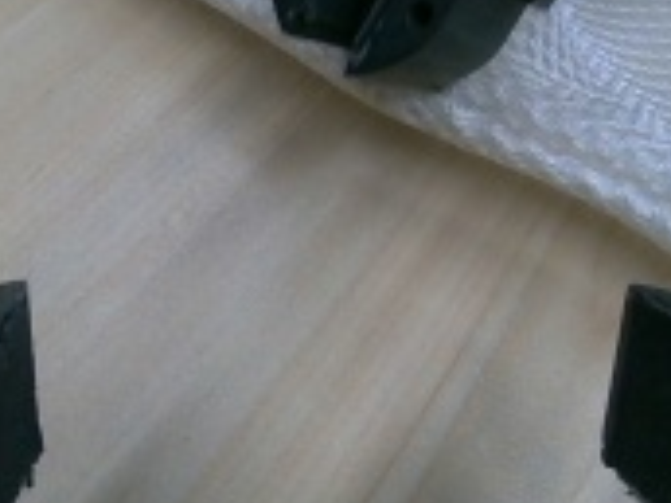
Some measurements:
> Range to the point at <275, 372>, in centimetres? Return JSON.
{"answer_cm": 13.1}
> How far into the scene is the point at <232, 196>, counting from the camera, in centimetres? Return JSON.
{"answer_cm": 14.5}
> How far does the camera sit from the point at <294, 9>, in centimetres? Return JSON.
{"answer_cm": 11.7}
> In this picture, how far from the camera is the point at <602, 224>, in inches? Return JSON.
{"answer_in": 6.0}
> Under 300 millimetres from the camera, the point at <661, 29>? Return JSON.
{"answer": true}
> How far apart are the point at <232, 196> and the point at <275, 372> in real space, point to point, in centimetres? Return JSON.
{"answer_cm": 3.3}
